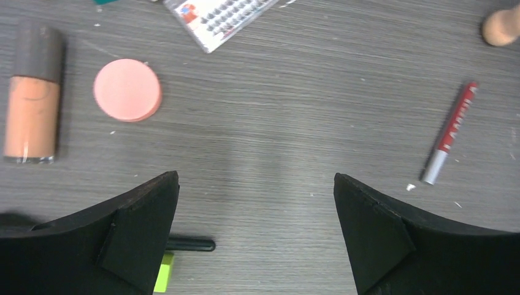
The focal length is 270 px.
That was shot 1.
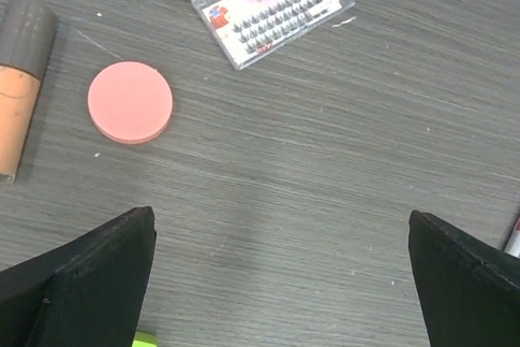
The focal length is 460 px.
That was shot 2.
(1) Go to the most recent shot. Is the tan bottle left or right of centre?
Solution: left
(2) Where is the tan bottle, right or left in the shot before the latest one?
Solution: left
